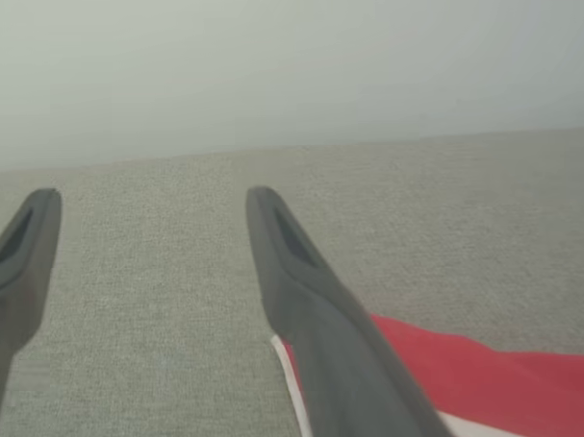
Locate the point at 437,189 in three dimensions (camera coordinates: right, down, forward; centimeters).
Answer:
(10.5, -2.3, 38.3)

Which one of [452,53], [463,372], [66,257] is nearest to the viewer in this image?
[463,372]

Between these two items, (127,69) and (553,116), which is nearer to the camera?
(127,69)

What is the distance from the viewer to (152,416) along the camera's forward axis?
0.219 metres

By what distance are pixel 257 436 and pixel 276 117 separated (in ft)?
1.459

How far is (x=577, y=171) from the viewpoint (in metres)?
0.410

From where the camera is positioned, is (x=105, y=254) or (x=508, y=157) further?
(x=508, y=157)

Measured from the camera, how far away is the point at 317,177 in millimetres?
401

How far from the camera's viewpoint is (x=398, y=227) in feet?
1.118

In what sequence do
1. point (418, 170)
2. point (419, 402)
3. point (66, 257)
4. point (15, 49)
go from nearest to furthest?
point (419, 402) → point (66, 257) → point (418, 170) → point (15, 49)

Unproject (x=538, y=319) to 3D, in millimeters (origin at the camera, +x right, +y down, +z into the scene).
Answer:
(123, 50, 280)

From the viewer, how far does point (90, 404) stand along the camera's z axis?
220 mm

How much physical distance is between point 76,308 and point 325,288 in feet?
0.755

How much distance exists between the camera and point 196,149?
606mm

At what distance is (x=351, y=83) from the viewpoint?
0.593 metres

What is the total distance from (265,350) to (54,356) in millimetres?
112

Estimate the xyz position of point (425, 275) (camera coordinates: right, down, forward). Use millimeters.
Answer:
(75, 31, 302)

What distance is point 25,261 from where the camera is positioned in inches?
2.94

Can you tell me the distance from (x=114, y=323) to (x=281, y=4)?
0.412 m

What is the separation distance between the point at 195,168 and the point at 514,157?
0.866 ft

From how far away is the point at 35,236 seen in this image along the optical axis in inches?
3.13

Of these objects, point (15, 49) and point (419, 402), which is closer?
point (419, 402)

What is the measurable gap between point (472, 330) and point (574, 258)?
0.093 metres
